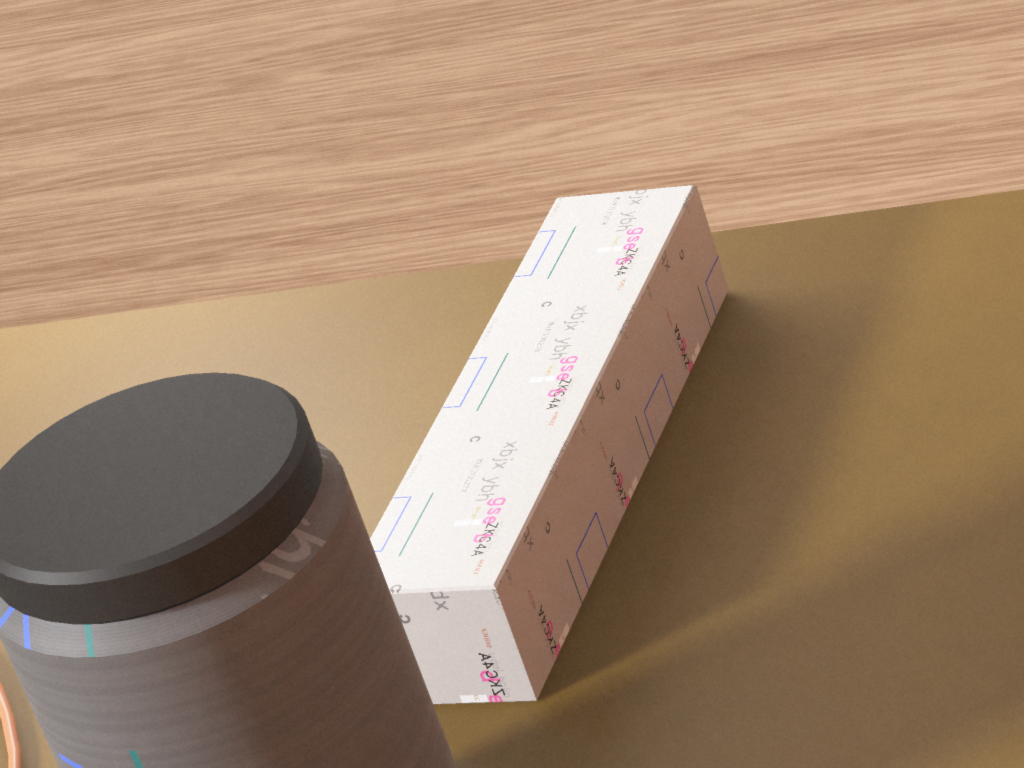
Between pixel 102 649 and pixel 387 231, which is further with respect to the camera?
pixel 387 231

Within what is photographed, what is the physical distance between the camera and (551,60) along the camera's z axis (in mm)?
2839

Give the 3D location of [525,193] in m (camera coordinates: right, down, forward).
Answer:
(0.010, -0.135, 2.673)

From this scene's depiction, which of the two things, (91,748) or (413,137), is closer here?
(91,748)

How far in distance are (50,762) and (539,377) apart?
6.92 inches

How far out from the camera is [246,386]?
2.937ft

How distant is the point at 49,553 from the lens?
0.86m

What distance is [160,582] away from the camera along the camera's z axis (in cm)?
84.5

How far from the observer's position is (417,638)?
101.0cm

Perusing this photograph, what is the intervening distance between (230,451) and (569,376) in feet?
0.70

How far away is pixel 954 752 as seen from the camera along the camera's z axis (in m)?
0.94

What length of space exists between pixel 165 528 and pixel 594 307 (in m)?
0.27

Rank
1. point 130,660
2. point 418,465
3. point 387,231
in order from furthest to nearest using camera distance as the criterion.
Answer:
point 387,231 → point 418,465 → point 130,660

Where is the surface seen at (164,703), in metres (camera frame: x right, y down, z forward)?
(-0.079, 0.073, 0.857)

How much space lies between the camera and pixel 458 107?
2.82m

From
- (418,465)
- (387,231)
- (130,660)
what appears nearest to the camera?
(130,660)

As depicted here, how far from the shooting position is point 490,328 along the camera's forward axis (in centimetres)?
110.5

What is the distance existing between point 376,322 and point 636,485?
0.16 m

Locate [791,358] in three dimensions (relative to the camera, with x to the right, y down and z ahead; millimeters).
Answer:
(83, -8, 1119)

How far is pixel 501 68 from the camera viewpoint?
2852mm

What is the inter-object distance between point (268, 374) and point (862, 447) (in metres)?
0.22

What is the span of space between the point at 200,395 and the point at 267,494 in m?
0.05

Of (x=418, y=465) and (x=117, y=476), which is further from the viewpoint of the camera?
(x=418, y=465)
